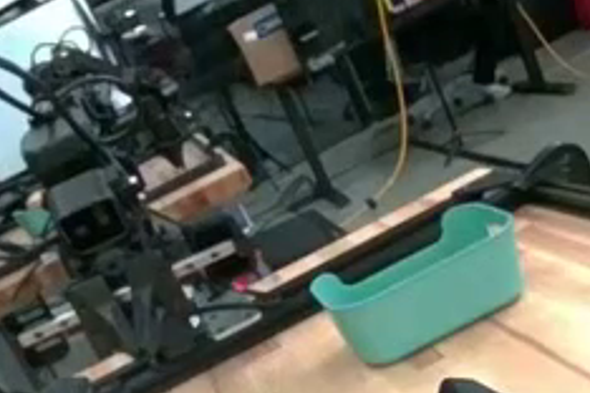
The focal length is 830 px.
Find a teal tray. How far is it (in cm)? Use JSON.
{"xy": [455, 280], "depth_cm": 59.7}
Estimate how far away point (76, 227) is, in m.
0.59
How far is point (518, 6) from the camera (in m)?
4.52
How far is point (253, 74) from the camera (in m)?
4.21
